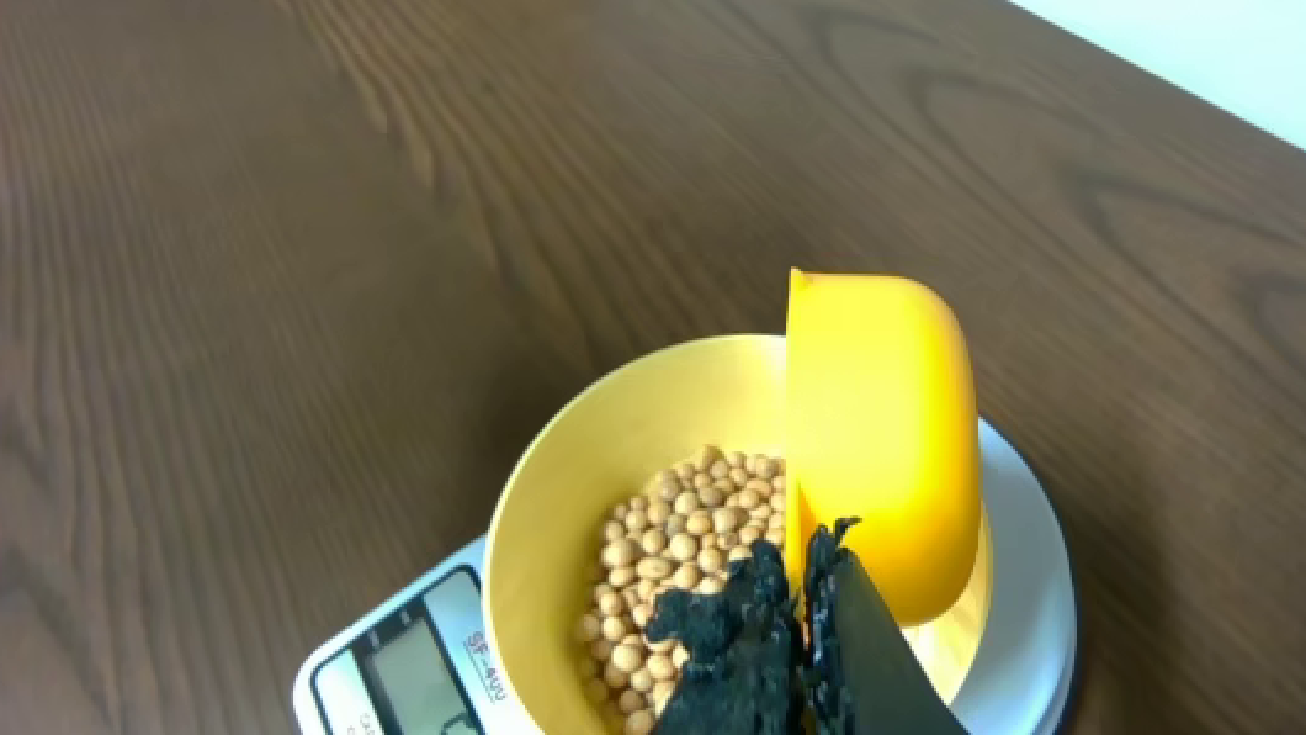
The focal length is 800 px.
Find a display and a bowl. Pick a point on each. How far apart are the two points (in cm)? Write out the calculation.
Display: pixel (439, 731), depth ≈ 22.5 cm
Bowl: pixel (691, 398), depth ≈ 23.5 cm
Difference across the image ≈ 11.7 cm
Depth difference = 23.5 - 22.5 = 1.0 cm
Straight-line distance = √(difference across the image² + depth difference²) = √(11.7² + 1.0²) = 11.7 cm
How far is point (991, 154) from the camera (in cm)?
40.6
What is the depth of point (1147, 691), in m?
0.244
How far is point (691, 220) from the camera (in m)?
0.382
